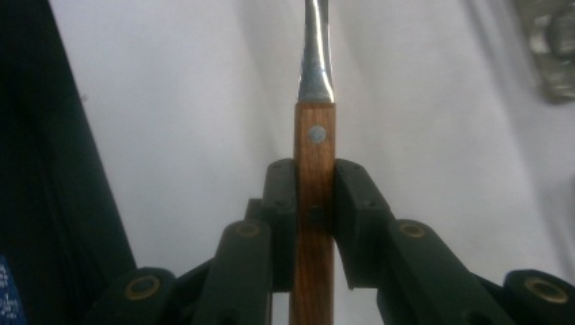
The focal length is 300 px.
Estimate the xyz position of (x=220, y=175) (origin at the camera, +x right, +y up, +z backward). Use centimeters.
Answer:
(-3.5, -0.7, -15.3)

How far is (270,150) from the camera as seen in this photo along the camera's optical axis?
0.510ft

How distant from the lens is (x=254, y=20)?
0.16 meters

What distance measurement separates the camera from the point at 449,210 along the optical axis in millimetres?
159

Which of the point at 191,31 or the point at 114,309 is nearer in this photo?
the point at 114,309

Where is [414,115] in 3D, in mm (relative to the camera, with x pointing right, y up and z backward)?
(70, 26, -161)

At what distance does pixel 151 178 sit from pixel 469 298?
0.14 metres

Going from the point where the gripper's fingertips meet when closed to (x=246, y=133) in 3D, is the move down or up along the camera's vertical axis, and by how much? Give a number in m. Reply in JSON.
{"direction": "up", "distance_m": 0.022}

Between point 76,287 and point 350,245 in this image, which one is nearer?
point 350,245

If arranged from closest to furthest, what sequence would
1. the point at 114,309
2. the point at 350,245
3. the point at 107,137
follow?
the point at 114,309, the point at 350,245, the point at 107,137

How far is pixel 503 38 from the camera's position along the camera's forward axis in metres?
0.17

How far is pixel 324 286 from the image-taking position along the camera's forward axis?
86mm

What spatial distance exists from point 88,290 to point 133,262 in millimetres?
31

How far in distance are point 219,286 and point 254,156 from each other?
0.352ft

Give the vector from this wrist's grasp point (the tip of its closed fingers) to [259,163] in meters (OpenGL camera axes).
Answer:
(-0.023, 0.006, -0.042)

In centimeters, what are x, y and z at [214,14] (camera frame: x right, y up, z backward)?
(-3.9, 8.0, -15.7)

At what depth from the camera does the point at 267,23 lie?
159 mm

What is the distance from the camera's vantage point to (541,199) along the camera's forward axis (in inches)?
6.37

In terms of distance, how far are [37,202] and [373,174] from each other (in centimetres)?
17.7

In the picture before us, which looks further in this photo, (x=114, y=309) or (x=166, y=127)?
(x=166, y=127)

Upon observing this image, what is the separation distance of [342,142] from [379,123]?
23 mm

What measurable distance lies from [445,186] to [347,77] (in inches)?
3.13

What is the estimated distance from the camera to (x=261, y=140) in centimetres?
15.5

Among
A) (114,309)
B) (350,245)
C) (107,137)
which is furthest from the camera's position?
(107,137)

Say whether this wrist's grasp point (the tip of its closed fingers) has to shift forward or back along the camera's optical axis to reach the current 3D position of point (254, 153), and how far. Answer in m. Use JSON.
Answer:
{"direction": "forward", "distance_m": 0.042}

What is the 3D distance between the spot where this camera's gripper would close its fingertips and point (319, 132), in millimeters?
31

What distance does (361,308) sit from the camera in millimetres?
154
